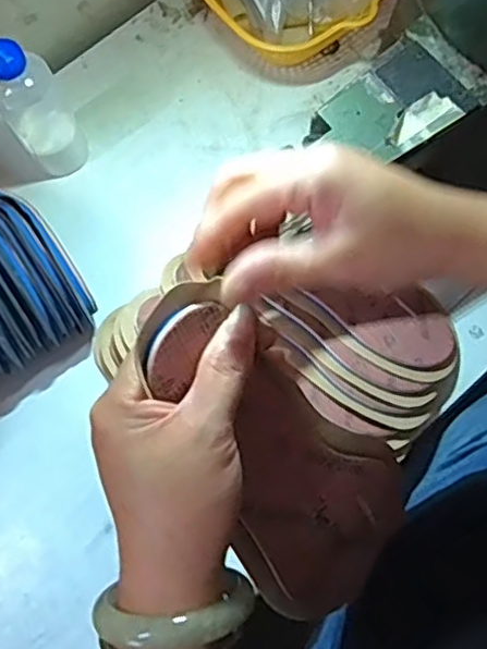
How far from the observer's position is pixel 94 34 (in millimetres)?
726

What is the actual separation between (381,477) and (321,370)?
17.6 cm

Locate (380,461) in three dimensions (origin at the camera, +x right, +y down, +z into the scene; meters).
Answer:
(0.081, 0.079, 0.409)

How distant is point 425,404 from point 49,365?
34.8 centimetres

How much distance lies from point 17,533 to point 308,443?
36.7 centimetres

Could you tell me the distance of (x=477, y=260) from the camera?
30.7cm

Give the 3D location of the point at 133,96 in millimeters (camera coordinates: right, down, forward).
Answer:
(-115, -241, 702)

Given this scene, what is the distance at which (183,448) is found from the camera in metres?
0.29

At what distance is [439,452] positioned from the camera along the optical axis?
643mm

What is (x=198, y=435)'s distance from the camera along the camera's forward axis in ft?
0.96

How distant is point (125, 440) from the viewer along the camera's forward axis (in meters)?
0.30

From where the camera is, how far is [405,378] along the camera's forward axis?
594mm

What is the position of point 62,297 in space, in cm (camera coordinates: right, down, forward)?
(-15.5, -2.5, 59.3)

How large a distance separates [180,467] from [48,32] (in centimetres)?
56.0

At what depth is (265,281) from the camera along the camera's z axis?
307 mm

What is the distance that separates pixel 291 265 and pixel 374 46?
1.607 ft

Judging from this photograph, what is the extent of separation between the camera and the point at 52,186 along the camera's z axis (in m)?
0.68
